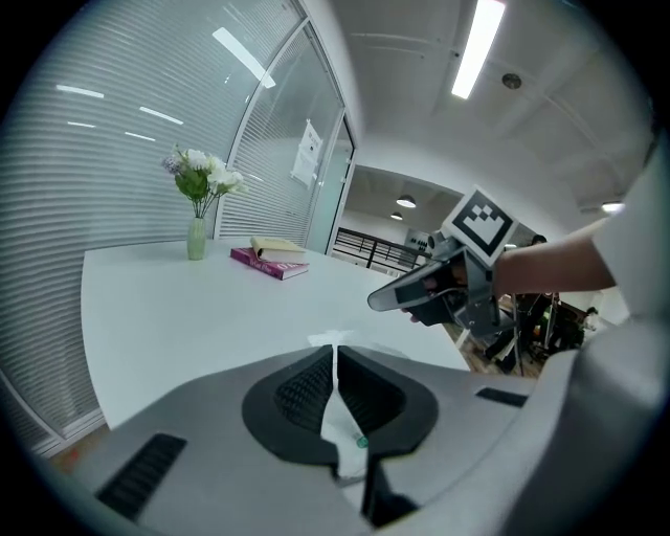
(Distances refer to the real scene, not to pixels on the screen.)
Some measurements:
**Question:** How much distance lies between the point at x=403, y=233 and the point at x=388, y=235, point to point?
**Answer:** 0.4 m

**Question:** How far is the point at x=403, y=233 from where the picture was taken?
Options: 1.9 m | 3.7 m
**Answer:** 3.7 m

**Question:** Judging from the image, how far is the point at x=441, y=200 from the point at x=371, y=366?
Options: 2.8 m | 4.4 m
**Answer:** 4.4 m

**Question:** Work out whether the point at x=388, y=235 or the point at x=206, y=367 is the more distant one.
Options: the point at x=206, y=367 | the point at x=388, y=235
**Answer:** the point at x=388, y=235

